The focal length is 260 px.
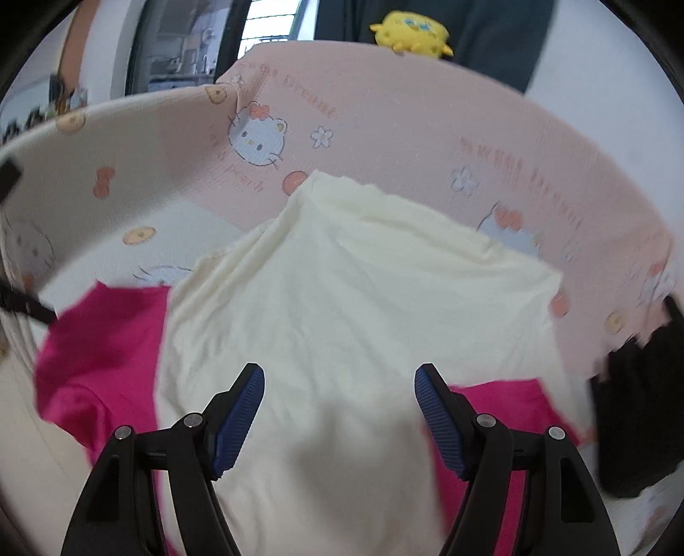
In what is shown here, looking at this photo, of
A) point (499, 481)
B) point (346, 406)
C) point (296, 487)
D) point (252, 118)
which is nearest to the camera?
point (499, 481)

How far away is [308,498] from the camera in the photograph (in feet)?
0.504

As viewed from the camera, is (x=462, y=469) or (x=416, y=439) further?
(x=416, y=439)

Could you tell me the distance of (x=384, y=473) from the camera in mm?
177

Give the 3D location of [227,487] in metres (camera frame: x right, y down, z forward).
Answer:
(-0.087, 0.147, 0.143)

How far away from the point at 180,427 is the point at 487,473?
0.282 ft

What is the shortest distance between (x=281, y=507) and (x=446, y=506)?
0.136 meters

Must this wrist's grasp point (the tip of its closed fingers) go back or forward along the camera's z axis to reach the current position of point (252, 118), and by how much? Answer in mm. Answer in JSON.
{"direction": "forward", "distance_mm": 328}

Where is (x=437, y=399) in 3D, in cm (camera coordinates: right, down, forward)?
(3.3, 3.7, 8.1)

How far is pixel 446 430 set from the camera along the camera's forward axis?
7.1 cm

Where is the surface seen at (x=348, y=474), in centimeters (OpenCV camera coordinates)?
(0.5, 14.4, 17.3)

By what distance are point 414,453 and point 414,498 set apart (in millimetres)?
42

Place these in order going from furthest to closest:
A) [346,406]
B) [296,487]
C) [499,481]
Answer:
[346,406]
[296,487]
[499,481]

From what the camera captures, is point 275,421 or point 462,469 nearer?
point 462,469

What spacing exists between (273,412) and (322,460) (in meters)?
0.058

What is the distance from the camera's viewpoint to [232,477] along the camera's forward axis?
0.495 ft

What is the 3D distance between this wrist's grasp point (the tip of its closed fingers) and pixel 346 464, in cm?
11.3

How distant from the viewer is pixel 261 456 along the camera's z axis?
0.561 feet

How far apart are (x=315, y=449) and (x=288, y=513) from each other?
61mm

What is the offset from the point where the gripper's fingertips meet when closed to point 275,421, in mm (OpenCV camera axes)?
(-57, 71, 67)

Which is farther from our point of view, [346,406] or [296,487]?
[346,406]

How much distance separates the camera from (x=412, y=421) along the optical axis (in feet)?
0.707

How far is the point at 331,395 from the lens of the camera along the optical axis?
0.223 meters

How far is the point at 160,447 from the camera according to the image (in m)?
0.052

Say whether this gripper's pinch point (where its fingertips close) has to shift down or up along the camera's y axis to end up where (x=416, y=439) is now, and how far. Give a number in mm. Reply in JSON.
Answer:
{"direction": "down", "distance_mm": 95}

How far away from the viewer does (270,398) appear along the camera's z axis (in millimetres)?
211

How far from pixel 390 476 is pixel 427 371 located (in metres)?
0.144
